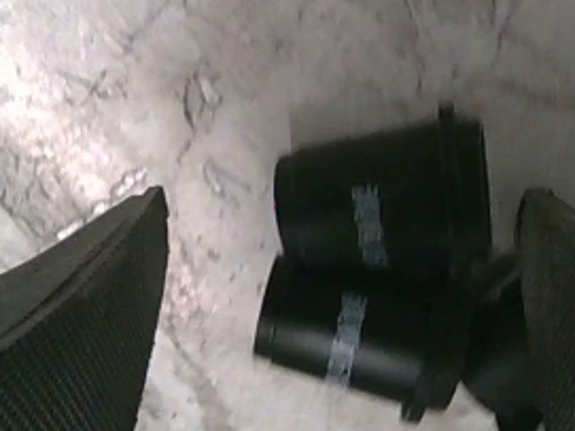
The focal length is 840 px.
Is point x=268, y=15 at less than 0.12m from the camera?
1. Yes
2. No
2. No
distance from camera to point x=469, y=143?
1. 0.108m
2. 0.165m
2. 0.165m
What is the true 3D distance from point x=469, y=143 to point x=268, y=15?
1. 0.029m
2. 0.052m
3. 0.017m
4. 0.009m
2. 0.052m
Need depth of point x=529, y=383 from the camera.
1. 0.056m
2. 0.187m
3. 0.344m
4. 0.102m
2. 0.187m
